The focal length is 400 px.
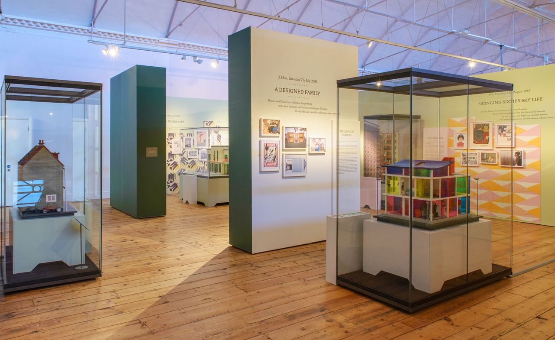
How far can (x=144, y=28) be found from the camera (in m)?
12.2

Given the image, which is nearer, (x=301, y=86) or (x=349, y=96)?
(x=349, y=96)

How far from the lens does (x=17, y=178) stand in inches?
173

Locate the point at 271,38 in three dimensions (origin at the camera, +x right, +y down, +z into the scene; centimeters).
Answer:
(-9, -195, 596)

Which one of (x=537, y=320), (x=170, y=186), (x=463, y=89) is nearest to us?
(x=537, y=320)

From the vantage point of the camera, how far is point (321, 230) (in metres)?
6.61

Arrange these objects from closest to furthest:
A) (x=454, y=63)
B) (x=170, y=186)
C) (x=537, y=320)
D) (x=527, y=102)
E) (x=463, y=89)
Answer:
1. (x=537, y=320)
2. (x=463, y=89)
3. (x=527, y=102)
4. (x=170, y=186)
5. (x=454, y=63)

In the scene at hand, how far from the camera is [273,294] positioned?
14.0 ft

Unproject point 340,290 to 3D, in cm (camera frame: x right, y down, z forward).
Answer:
(69, 132, 439)

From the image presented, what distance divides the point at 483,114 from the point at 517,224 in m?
2.46

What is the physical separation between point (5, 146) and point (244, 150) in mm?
2948

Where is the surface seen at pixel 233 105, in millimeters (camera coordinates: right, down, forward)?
(-688, -993, 6219)

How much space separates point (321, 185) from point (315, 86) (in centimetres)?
160

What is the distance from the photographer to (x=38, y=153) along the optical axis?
446cm

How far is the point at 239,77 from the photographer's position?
237 inches

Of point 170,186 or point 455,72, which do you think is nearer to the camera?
point 170,186

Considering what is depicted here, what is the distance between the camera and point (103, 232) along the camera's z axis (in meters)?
7.36

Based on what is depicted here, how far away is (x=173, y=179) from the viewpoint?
43.5 feet

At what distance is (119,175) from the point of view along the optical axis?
9.84 meters

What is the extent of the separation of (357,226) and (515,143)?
2.78m

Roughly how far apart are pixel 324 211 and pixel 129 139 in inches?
197

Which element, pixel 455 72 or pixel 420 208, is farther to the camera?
pixel 455 72

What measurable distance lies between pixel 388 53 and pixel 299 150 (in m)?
14.1
